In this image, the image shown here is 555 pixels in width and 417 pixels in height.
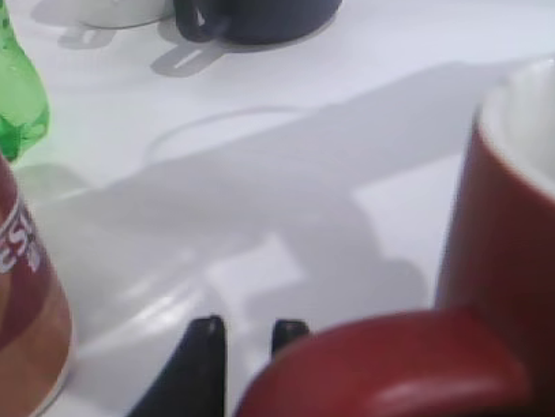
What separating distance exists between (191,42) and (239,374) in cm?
24.5

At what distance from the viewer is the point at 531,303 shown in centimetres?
7.3

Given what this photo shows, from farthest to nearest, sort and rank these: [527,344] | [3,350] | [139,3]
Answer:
[139,3]
[3,350]
[527,344]

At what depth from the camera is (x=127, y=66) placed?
0.380 m

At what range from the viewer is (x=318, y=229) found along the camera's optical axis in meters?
0.251

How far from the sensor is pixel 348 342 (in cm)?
7.5

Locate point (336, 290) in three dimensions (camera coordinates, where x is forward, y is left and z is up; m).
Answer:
(0.226, -0.019, -0.027)

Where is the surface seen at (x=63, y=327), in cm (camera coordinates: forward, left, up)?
(19.8, 6.4, -3.6)

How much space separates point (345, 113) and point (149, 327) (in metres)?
0.144

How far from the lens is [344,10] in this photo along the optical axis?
403mm

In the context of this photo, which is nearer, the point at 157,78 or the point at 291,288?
the point at 291,288

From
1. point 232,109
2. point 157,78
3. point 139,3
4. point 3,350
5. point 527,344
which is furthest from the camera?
point 139,3

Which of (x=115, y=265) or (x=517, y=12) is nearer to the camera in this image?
(x=115, y=265)

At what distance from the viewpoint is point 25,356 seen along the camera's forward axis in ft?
0.597

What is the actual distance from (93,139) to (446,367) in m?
0.274

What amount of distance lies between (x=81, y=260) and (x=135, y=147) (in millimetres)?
77

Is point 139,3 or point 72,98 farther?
point 139,3

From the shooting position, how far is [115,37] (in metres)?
0.413

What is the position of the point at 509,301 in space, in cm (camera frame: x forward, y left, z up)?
(7.6, -2.5, -1.0)

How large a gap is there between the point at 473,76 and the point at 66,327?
8.78 inches

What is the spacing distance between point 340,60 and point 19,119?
16.5 cm

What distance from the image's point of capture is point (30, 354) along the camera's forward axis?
183 millimetres

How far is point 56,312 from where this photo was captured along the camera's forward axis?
0.638 ft
